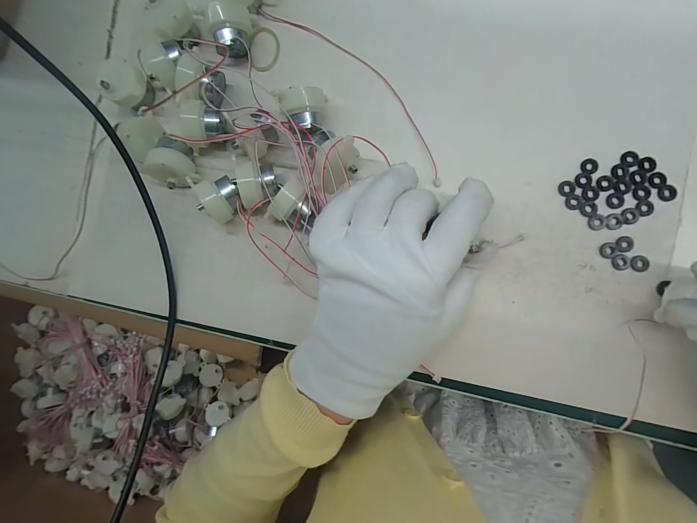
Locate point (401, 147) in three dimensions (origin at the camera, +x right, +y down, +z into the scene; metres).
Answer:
(0.039, -0.084, 0.229)

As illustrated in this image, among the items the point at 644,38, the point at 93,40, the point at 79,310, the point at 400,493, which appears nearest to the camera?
the point at 400,493

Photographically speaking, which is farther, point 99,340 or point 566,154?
point 99,340

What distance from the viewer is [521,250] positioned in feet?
0.709

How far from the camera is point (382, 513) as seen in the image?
0.545ft

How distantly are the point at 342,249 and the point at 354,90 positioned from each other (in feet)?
0.425

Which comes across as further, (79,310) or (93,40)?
(79,310)

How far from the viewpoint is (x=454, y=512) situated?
6.45 inches

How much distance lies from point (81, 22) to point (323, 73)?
0.710 ft

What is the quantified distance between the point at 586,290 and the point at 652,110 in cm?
12.7

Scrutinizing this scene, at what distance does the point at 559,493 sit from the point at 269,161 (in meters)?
0.284

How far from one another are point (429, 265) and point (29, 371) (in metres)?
0.635

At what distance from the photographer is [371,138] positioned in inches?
9.05

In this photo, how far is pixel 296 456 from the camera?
0.194 m

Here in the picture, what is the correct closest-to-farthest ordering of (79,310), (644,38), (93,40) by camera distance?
(644,38) < (93,40) < (79,310)

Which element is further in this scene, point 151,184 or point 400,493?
point 151,184

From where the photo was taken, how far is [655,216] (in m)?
0.206

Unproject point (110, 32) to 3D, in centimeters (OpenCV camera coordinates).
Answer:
(-19.8, -19.0, 25.9)

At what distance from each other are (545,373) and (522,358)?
0.060ft

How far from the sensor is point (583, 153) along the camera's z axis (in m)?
0.213

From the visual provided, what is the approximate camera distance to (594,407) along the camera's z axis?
0.209 m

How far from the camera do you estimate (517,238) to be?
216 mm

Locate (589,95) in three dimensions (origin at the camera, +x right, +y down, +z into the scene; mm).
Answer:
(165, -114, 214)
